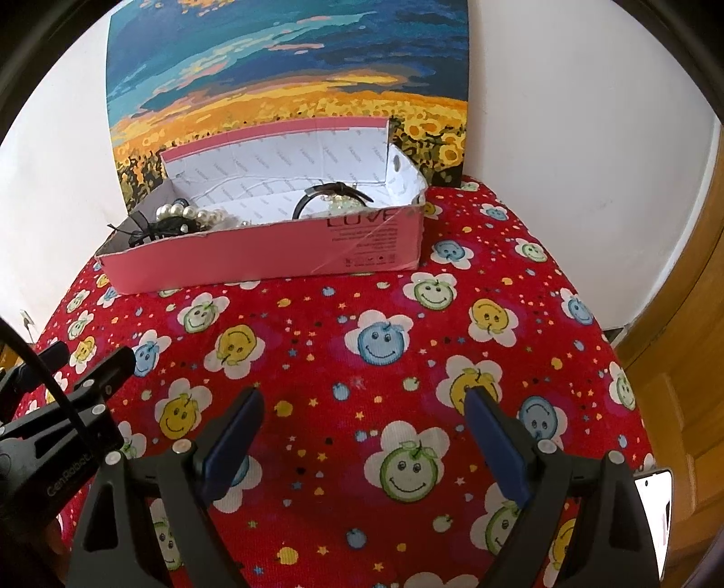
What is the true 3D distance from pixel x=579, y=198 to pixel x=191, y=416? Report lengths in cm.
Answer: Roughly 60 centimeters.
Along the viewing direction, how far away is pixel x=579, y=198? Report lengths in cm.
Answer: It's 36 centimeters away.
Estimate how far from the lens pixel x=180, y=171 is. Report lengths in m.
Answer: About 0.25 meters from the camera.
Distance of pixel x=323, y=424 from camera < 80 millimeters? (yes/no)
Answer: no
